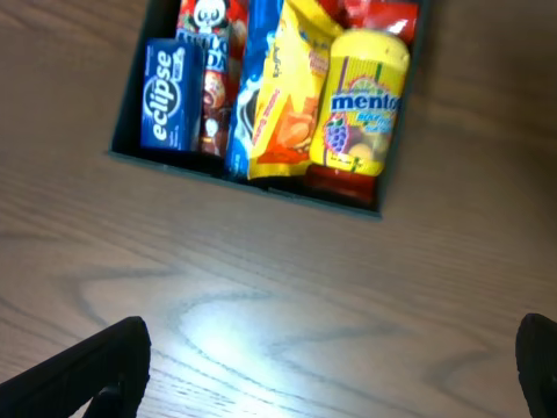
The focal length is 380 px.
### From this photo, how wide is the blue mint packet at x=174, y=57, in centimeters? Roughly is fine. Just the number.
4

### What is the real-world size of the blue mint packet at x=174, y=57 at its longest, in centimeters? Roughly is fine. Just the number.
8

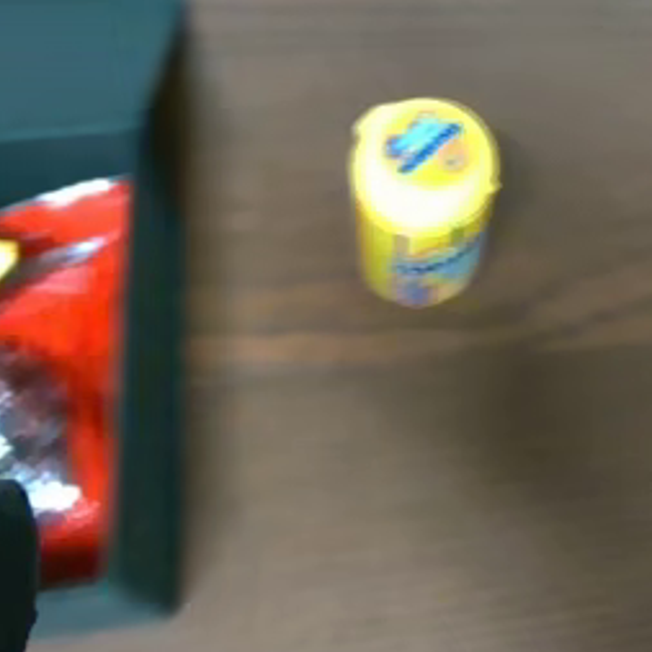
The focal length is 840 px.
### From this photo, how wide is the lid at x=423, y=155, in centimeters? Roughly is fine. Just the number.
6

